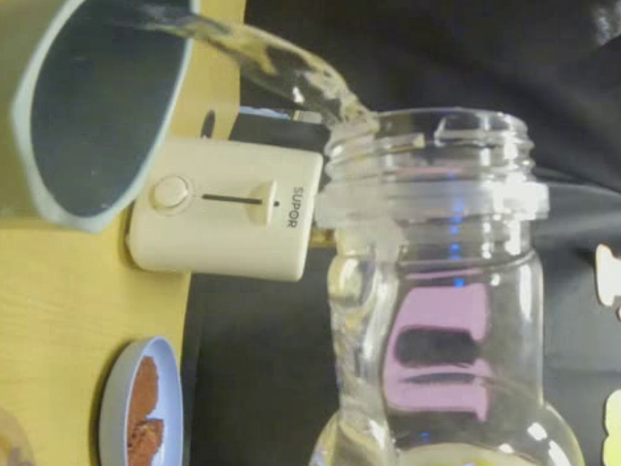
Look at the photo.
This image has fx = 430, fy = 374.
Depth estimate for the shallow pale blue dish at pixel (141, 430), please. ~0.321 m
At which pixel can you see a cream plastic appliance, and how far away, in m? (225, 207), 0.365 m
